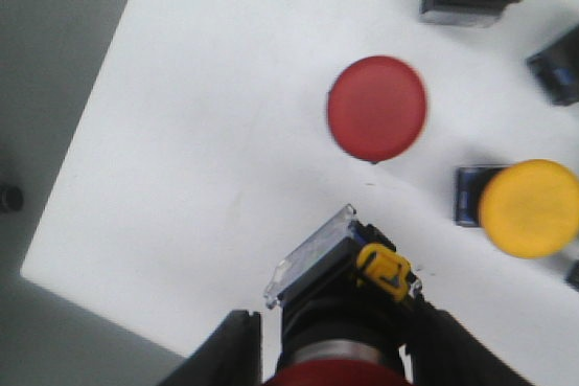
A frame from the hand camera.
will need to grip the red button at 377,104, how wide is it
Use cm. The red button at 377,104: about 3.6 centimeters.
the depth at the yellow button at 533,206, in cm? Its depth is about 19.6 centimeters.
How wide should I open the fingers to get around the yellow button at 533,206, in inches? Best guess: 1.5 inches.
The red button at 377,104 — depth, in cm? The camera is 19.2 centimeters from the red button at 377,104.
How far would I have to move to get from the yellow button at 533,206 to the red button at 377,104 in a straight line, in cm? Around 7.1 centimeters, point to point.
